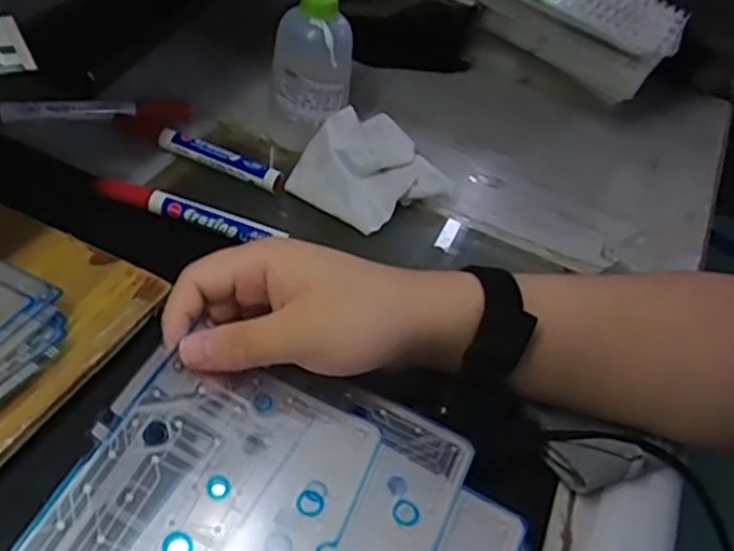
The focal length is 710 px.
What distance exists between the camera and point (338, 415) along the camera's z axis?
347 millimetres

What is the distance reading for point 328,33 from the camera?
0.51 m

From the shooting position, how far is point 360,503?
0.32 metres

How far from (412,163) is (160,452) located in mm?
324

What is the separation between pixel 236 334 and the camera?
0.33 meters

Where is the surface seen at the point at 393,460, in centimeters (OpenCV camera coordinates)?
(1.2, 8.6, 33.4)

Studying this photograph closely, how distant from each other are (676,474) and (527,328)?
137 mm

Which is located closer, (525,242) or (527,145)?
(525,242)

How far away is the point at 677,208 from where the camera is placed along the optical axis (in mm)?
604

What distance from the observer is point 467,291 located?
1.186 ft

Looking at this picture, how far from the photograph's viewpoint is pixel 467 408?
38.2cm

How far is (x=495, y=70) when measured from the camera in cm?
70.3

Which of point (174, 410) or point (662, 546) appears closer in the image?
point (174, 410)

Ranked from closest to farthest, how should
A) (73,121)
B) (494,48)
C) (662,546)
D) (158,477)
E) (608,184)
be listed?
1. (158,477)
2. (662,546)
3. (73,121)
4. (608,184)
5. (494,48)

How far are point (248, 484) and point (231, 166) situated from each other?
0.28 m

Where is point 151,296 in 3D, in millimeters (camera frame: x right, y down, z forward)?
(-129, 13, 419)

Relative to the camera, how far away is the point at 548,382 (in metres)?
0.38

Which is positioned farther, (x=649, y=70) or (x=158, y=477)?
(x=649, y=70)

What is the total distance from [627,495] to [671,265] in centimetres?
23.3

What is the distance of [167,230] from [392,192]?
0.17 m

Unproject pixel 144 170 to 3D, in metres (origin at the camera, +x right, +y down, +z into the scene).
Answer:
(-0.170, -0.081, 0.534)

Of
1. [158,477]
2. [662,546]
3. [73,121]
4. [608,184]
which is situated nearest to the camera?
[158,477]

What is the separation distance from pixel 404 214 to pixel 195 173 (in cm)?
16.2
